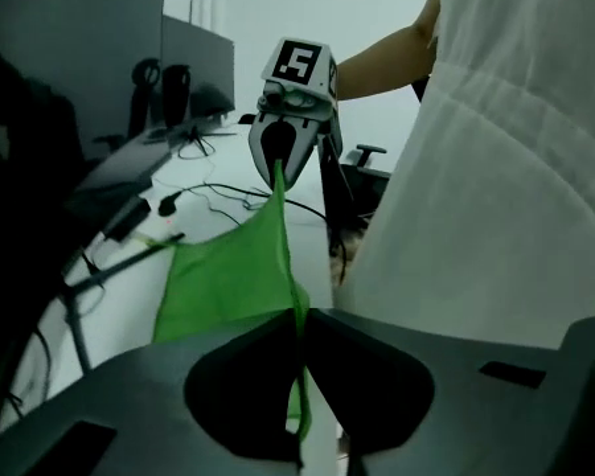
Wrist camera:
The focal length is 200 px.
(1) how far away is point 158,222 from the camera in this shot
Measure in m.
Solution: 0.331m
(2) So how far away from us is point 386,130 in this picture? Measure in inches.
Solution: 55.5in
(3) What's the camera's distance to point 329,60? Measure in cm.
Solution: 17.5cm
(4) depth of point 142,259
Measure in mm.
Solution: 292mm
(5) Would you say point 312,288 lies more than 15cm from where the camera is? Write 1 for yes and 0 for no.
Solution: 1
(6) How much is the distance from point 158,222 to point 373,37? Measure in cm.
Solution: 167.4cm
